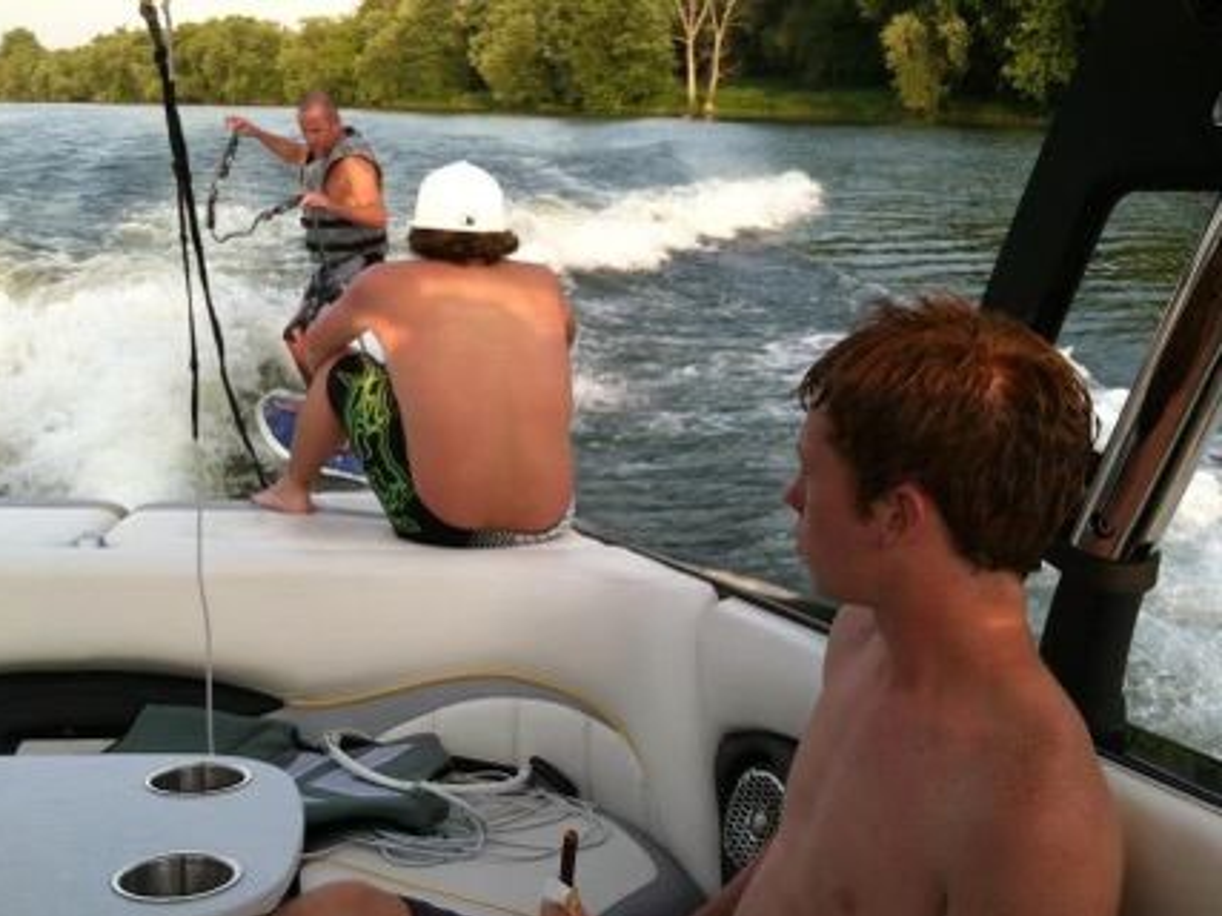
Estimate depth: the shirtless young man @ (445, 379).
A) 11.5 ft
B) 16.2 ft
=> B)
